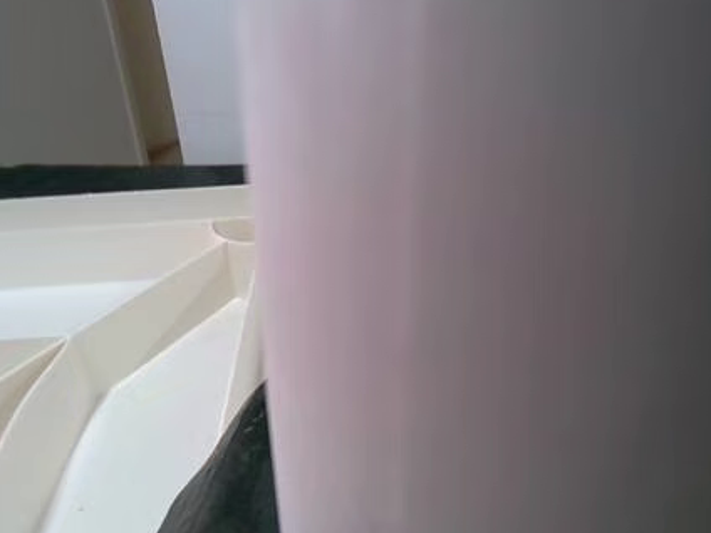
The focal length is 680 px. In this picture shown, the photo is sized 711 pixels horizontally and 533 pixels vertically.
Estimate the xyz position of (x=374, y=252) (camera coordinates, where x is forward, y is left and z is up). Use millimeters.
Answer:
(62, -2, 1)

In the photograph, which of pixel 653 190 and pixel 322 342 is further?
pixel 322 342

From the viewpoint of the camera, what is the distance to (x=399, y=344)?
0.203 ft

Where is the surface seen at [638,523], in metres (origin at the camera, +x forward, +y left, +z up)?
(0.058, -0.025, -0.023)

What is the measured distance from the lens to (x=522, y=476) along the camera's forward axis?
0.059 meters

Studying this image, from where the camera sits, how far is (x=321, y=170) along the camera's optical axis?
0.222 ft

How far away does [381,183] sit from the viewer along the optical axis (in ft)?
0.199

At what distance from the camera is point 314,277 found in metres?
0.070

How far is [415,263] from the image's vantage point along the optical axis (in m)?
0.059

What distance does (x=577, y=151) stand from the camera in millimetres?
51

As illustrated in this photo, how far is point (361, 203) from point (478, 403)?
2.1cm

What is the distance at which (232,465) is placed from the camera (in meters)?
0.074

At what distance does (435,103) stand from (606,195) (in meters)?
0.016

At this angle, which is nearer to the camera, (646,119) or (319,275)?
(646,119)

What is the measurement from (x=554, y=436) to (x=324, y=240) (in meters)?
0.029

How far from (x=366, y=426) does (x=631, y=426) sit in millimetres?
24

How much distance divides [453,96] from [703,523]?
1.71 inches

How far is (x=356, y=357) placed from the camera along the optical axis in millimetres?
66

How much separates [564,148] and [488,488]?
31 millimetres

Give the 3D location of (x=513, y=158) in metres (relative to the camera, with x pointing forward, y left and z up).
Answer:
(0.053, -0.013, 0.009)
